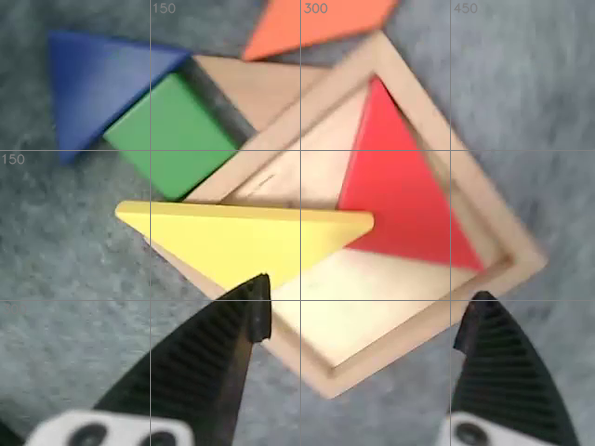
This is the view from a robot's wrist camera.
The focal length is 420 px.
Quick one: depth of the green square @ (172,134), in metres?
The green square @ (172,134) sits about 0.16 metres away.

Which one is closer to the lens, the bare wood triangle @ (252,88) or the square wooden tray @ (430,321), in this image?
The bare wood triangle is in front.

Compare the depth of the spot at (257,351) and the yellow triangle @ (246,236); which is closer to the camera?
It's the yellow triangle @ (246,236).

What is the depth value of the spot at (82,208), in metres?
0.18 metres from the camera.

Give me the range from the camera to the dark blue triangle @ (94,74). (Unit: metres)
0.16 metres from the camera.

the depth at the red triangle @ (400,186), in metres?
About 0.18 metres from the camera.

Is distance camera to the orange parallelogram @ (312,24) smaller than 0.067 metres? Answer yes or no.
no

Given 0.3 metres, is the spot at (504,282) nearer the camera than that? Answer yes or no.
yes

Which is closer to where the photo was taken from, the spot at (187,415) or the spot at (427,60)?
The spot at (187,415) is closer to the camera.

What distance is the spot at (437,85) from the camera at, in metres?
Maybe 0.17 metres.

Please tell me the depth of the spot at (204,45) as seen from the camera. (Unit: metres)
0.16 metres from the camera.

